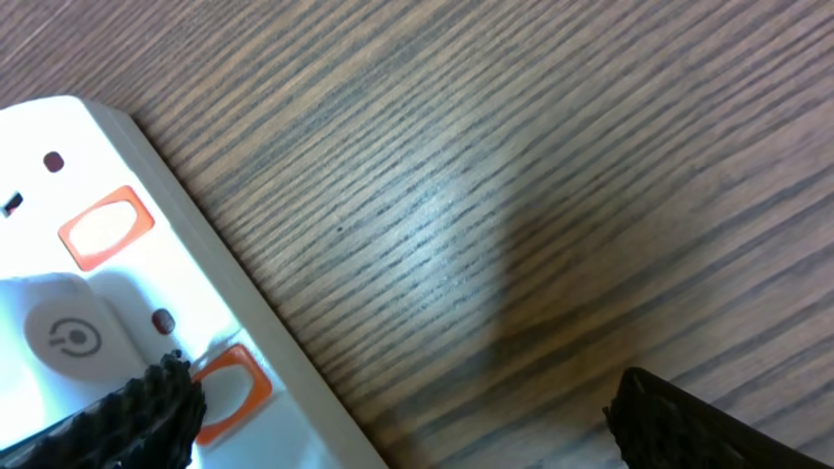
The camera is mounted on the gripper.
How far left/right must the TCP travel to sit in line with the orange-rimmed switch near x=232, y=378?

left: 45 mm

